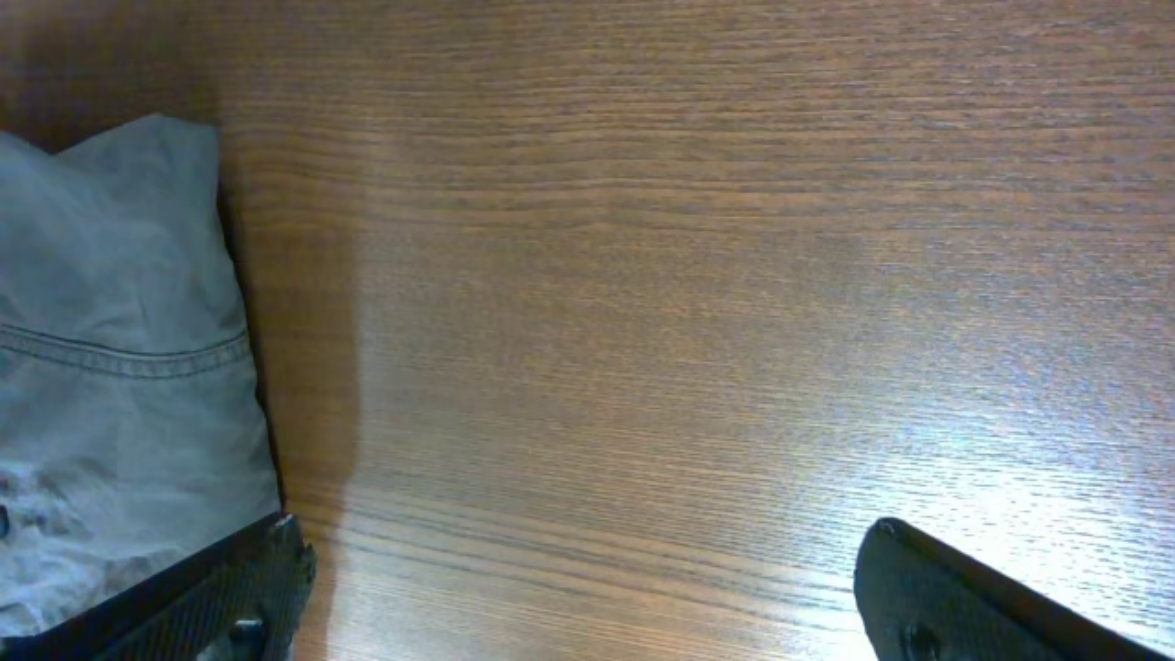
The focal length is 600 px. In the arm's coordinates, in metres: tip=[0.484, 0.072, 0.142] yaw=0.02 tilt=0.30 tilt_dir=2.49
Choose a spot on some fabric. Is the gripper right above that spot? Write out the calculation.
Fabric: pixel (136, 465)
Going straight down, the gripper lands at: (672, 329)
Offset right in the picture ≈ -0.223 m
Offset up in the picture ≈ -0.065 m
Picture right, in the arm's axes = (cos(yaw), sin(yaw)) = (cos(0.02), sin(0.02)) = (1.000, 0.020)
Picture up, in the arm's axes = (-sin(yaw), cos(yaw)) = (-0.020, 1.000)
Move = offset right * picture right + offset up * picture up = -0.223 * (1.000, 0.020) + (-0.065) * (-0.020, 1.000) = (-0.222, -0.069) m
Target = tip + move = (0.484, 0.072) + (-0.222, -0.069) = (0.262, 0.003) m
Length of the move = sqrt((-0.222)^2 + (-0.069)^2) = 0.232 m
Lined up (within 0.02 m)? 0.232 >= 0.02, so no
